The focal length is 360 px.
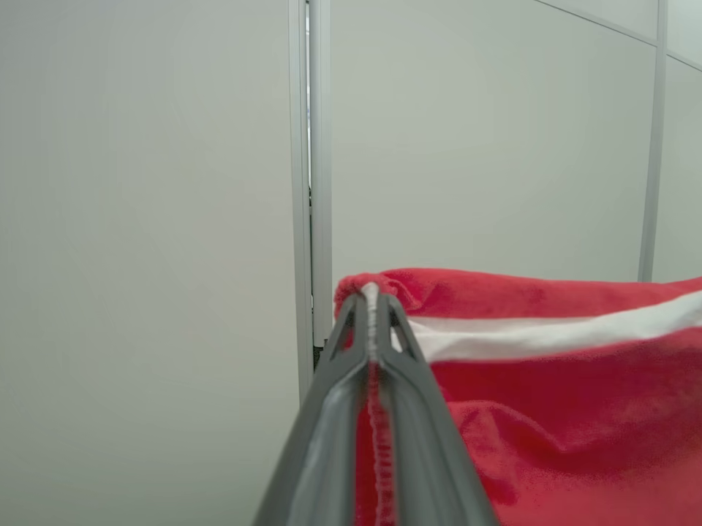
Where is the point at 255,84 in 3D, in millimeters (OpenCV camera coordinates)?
(-159, -300, 625)

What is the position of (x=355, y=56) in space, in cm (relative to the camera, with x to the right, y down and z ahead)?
(1.0, -38.3, 67.9)

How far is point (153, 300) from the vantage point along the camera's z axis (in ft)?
1.97

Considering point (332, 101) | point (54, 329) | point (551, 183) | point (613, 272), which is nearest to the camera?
point (54, 329)

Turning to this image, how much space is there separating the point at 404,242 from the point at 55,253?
58.1cm

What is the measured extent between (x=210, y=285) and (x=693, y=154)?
4.561 ft

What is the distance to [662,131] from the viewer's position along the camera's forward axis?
94.6 cm

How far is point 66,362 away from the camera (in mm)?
564

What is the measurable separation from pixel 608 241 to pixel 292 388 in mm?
947

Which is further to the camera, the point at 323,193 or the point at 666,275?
the point at 666,275

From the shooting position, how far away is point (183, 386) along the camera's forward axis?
24.67 inches

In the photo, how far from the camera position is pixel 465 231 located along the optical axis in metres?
0.80

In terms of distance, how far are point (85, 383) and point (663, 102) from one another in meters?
1.49

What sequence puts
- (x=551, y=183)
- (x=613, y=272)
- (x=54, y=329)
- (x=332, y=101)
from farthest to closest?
(x=613, y=272) > (x=551, y=183) > (x=332, y=101) > (x=54, y=329)

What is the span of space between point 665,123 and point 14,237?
4.862 ft

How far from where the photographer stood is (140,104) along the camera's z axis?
0.57 meters

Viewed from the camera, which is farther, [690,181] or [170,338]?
[690,181]

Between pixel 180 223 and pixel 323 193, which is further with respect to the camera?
pixel 323 193

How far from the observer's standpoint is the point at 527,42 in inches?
31.68

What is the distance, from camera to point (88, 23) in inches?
21.20

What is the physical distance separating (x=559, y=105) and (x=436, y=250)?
0.50 m

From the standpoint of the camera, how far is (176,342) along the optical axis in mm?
617

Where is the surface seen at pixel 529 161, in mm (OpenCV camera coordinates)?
(430, -247, 843)
